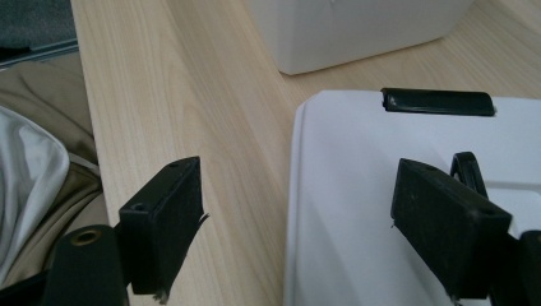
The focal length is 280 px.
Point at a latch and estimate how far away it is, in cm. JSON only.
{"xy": [438, 101], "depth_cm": 17.4}
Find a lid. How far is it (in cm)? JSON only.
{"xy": [356, 211], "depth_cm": 14.8}
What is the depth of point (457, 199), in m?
0.07
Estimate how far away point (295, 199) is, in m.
0.16
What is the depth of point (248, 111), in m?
0.21
